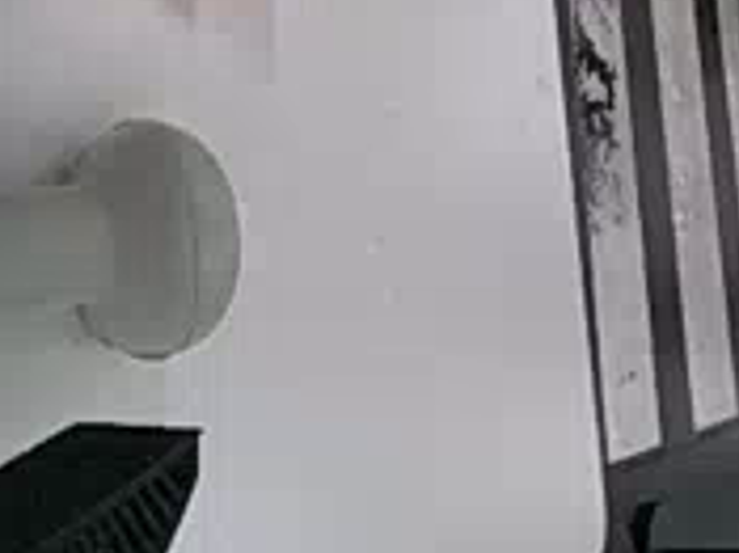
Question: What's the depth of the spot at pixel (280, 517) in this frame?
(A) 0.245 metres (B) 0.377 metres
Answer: (B)

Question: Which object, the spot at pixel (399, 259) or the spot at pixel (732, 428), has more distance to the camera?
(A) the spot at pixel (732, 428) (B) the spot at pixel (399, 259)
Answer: (A)

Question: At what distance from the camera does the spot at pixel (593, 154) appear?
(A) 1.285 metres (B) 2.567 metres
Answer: (B)

